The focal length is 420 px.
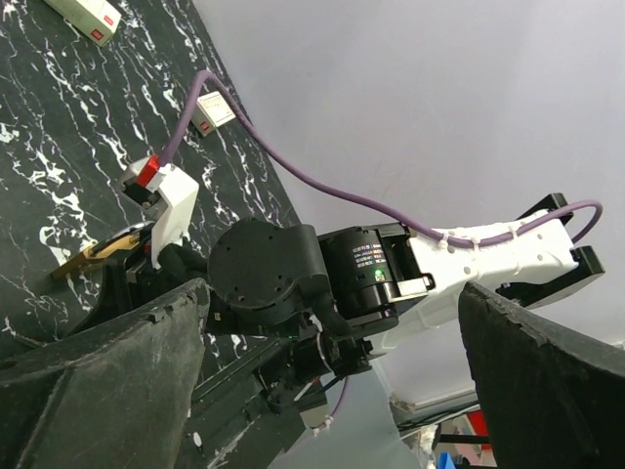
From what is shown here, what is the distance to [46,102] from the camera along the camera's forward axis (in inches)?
19.47

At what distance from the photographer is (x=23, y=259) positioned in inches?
15.56

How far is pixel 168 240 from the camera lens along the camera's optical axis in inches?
12.65

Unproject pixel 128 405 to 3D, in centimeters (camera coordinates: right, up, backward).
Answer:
(-4.0, -3.7, -9.3)

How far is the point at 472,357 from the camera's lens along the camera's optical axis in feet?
0.424

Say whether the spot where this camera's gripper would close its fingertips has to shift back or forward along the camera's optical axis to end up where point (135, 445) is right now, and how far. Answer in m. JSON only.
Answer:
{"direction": "back", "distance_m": 0.052}

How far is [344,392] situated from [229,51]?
2.479 ft

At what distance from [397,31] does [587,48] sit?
1.095 feet

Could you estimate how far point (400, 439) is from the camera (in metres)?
0.844

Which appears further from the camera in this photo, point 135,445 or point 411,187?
point 411,187

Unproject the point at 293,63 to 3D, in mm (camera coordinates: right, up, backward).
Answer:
(-38, 362, -899)

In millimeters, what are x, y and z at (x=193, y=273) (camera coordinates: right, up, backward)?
(-87, -29, -318)

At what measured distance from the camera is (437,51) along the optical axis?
782mm

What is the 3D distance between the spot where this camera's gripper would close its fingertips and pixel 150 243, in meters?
0.212

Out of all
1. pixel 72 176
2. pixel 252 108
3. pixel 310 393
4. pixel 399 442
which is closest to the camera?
pixel 72 176

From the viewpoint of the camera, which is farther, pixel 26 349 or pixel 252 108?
pixel 252 108

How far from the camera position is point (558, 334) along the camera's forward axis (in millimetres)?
90

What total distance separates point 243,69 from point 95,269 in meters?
0.642

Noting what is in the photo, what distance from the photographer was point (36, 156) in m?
0.452

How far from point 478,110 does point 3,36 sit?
705 mm

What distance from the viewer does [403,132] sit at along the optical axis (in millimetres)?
824

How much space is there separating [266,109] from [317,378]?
0.582 metres

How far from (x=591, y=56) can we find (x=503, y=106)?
0.157 m

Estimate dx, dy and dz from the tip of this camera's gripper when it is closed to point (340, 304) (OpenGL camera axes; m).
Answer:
(0.014, -0.034, -0.174)

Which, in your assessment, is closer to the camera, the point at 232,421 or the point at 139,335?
the point at 139,335

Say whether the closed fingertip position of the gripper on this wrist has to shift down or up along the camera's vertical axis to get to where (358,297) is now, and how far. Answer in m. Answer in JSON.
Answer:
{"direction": "down", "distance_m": 0.028}

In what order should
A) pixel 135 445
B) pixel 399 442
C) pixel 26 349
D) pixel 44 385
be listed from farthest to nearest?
pixel 399 442 → pixel 26 349 → pixel 135 445 → pixel 44 385
